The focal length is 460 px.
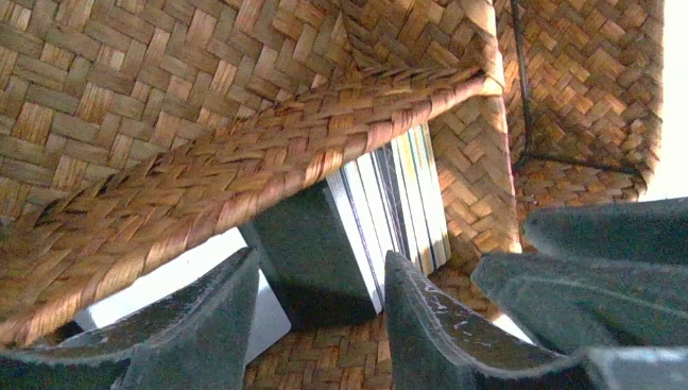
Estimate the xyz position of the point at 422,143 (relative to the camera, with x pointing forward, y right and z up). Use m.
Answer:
(0.187, 0.032, 0.021)

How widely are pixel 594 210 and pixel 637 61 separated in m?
0.102

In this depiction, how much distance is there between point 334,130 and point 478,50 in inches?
2.09

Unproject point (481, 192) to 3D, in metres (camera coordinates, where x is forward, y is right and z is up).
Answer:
(0.179, 0.054, 0.001)

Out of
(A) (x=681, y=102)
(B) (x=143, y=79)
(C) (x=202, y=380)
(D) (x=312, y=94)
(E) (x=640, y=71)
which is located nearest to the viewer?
(C) (x=202, y=380)

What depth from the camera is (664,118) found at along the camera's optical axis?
21.7 centimetres

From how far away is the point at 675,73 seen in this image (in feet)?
1.391

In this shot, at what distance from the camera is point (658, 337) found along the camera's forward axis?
0.111 meters

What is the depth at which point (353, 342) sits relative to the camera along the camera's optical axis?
191mm

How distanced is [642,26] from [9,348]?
10.02 inches

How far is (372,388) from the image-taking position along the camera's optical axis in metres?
0.168

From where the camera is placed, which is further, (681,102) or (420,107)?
(681,102)

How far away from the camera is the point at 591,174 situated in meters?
0.249

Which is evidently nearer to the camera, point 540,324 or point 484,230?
point 540,324

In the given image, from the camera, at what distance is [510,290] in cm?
14.1

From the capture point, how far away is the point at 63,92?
0.149m

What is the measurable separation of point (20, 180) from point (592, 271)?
177 mm

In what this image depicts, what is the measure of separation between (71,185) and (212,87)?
0.061 meters

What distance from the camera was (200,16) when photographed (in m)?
0.167

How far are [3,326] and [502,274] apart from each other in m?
0.128

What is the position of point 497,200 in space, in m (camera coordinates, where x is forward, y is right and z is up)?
(0.173, 0.058, -0.002)

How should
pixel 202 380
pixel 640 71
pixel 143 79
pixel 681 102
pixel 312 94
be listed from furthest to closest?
1. pixel 681 102
2. pixel 640 71
3. pixel 312 94
4. pixel 143 79
5. pixel 202 380

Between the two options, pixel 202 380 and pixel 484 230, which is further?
pixel 484 230
